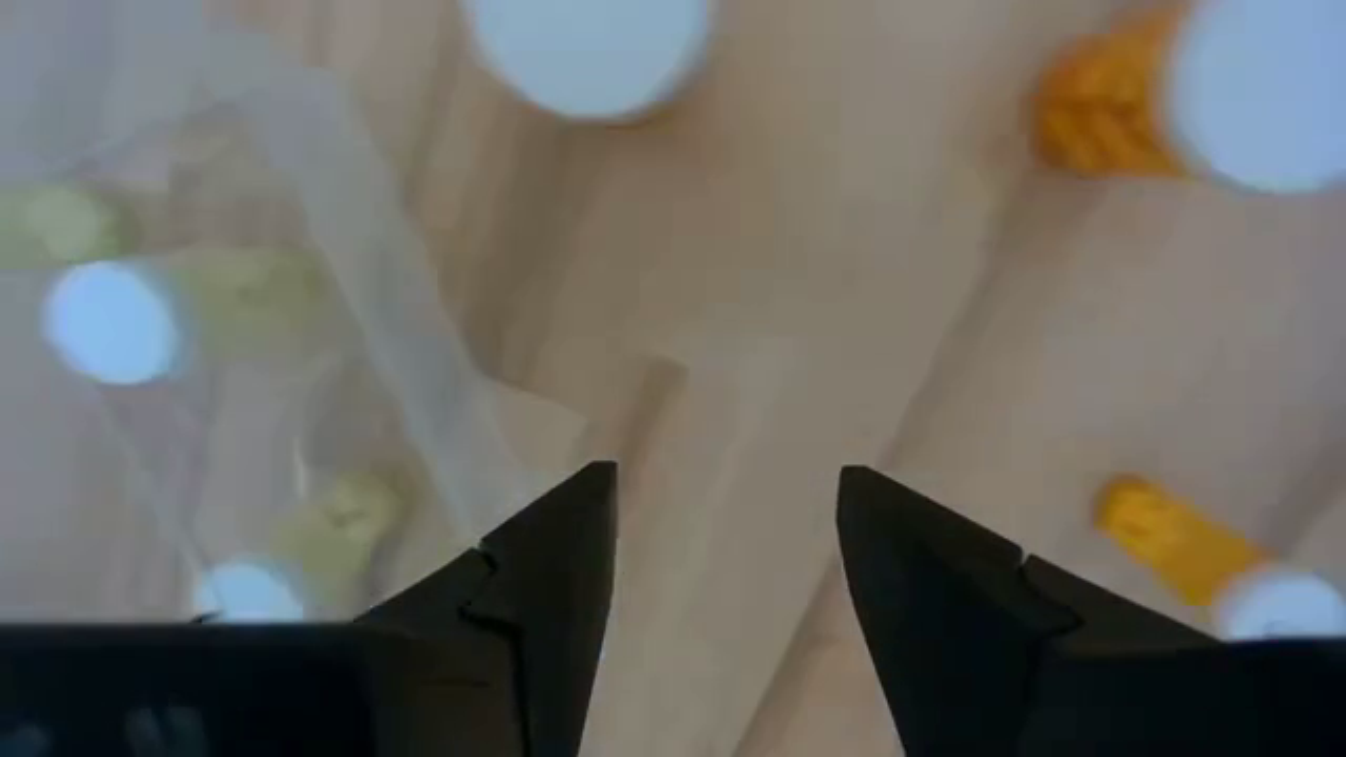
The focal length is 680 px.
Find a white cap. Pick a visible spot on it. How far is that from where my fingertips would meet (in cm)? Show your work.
Where the fingertips would meet: pixel (741, 504), depth: about 11.0 cm
White cap: pixel (110, 322), depth: about 14.2 cm
Forward = object depth - fingertip depth = 14.2 - 11.0 = 3.2 cm
Right of the fingertips: about -13.0 cm
Down from the fingertips: about -3.2 cm
Total distance = sqrt(forward^2 + right^2 + down^2) = sqrt(3.2^2 + (-13.0)^2 + (-3.2)^2) = 13.8 cm
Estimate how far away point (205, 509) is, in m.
0.225
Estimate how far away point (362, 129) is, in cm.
19.0
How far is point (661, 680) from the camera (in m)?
0.241
